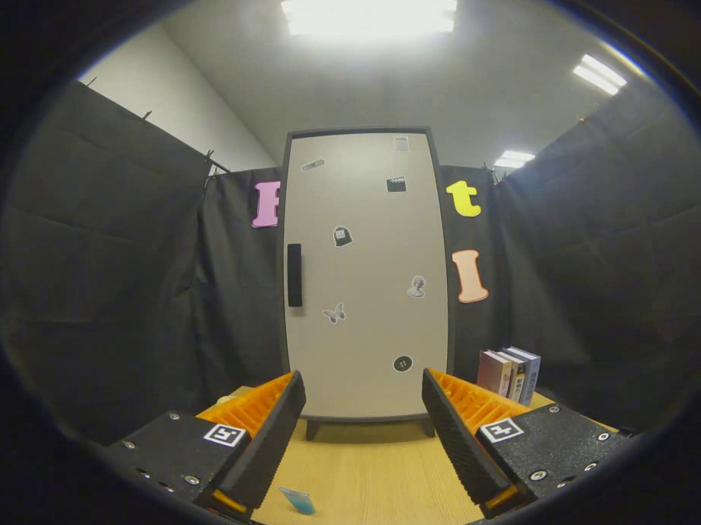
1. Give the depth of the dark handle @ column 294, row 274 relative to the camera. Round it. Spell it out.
Twenty inches
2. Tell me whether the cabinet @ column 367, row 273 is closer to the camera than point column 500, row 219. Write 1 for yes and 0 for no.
1
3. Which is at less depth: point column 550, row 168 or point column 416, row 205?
Point column 416, row 205
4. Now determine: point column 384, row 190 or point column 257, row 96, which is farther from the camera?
Point column 257, row 96
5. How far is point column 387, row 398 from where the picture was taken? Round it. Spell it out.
Eighteen inches
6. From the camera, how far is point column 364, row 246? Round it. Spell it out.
Twenty inches
